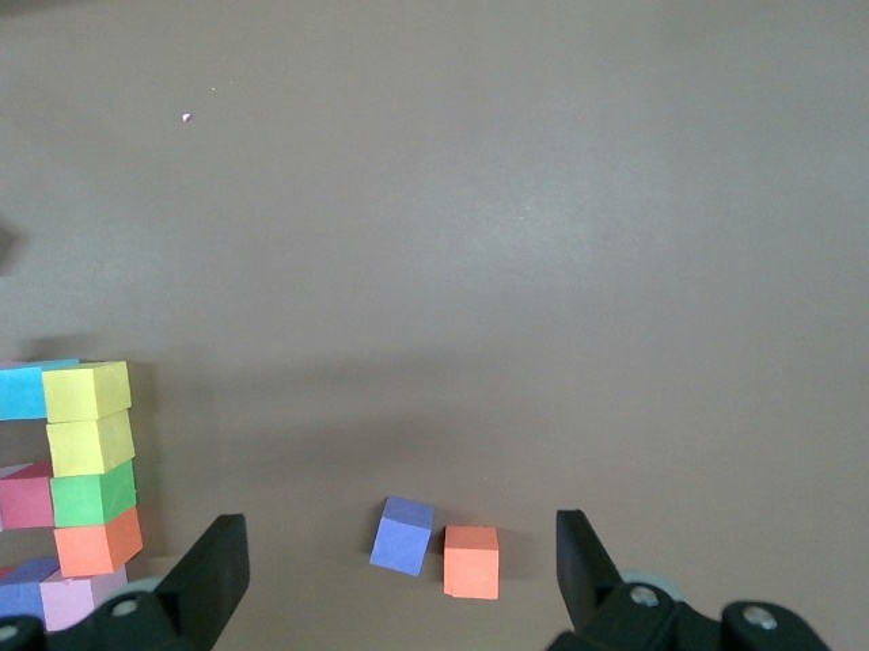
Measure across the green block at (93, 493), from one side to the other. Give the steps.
True size ≈ 5.8 cm
Edges: (89, 475), (101, 523)
Apparent size = sqrt((101 - 89)^2 + (523 - 475)^2) = 49 px
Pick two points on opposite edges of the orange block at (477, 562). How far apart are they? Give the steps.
True size ≈ 6.2 cm
Edges: (444, 562), (498, 562)
Apparent size = 498 - 444 = 54 px
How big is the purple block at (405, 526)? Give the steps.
True size ≈ 7.7 cm
Edges: (394, 569), (412, 502)
Apparent size = sqrt((412 - 394)^2 + (569 - 502)^2) = 69 px
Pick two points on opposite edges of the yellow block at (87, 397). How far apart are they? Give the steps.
True size ≈ 6.3 cm
Edges: (83, 363), (90, 419)
Apparent size = sqrt((90 - 83)^2 + (419 - 363)^2) = 56 px
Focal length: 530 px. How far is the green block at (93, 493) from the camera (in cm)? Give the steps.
Depth = focal length * true size / apparent size = 530 * 5.8 / 49 = 62.7 cm
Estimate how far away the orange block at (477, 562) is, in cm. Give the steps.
Depth = focal length * true size / apparent size = 530 * 6.2 / 54 = 60.9 cm
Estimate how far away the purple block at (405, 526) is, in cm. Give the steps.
Depth = focal length * true size / apparent size = 530 * 7.7 / 69 = 59.1 cm
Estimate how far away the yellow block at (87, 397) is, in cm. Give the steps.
Depth = focal length * true size / apparent size = 530 * 6.3 / 56 = 59.6 cm
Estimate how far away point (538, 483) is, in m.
0.642
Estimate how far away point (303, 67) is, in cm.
60.8
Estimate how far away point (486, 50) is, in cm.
60.0
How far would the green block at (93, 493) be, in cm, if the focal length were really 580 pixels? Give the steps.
Depth = focal length * true size / apparent size = 580 * 5.8 / 49 = 68.7 cm
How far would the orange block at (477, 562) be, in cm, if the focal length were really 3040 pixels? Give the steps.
Depth = focal length * true size / apparent size = 3040 * 6.2 / 54 = 349.0 cm
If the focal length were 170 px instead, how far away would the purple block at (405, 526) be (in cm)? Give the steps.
Depth = focal length * true size / apparent size = 170 * 7.7 / 69 = 19.0 cm
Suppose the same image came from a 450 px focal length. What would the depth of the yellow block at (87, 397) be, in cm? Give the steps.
Depth = focal length * true size / apparent size = 450 * 6.3 / 56 = 50.6 cm
